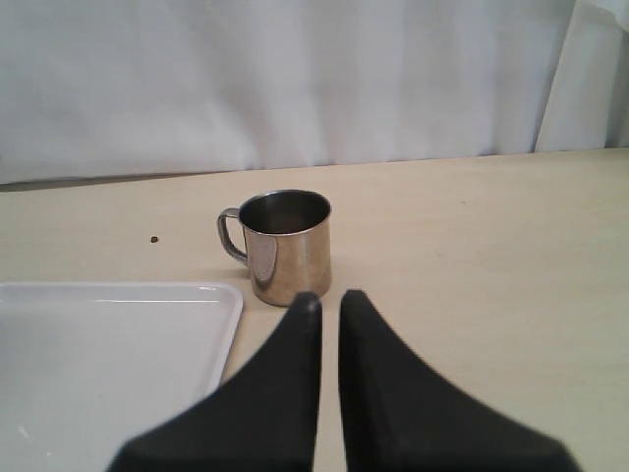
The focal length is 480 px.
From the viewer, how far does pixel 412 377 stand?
3.02 inches

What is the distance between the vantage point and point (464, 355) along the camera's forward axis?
0.373m

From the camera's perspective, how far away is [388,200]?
1.981 feet

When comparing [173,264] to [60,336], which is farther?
[173,264]

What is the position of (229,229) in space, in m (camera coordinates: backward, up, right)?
(-0.560, -0.015, -0.097)

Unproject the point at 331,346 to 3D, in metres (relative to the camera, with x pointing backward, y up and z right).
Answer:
(-0.384, -0.103, 0.014)

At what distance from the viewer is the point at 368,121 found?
2.195 ft

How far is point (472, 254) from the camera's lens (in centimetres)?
49.2

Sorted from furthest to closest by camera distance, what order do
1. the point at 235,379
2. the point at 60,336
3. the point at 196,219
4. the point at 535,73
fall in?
the point at 535,73 > the point at 196,219 > the point at 60,336 > the point at 235,379

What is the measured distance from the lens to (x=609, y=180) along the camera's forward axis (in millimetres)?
626

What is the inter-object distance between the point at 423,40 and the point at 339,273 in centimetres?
32.9

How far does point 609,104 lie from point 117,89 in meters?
0.667

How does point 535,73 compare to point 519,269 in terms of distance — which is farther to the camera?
point 535,73

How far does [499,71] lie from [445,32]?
96 millimetres

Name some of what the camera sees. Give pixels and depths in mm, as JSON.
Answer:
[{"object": "stray pellet", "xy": [154, 238], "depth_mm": 553}]

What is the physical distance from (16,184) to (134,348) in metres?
0.424

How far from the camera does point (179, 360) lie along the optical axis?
38.3 centimetres

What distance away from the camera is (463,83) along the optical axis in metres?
0.647
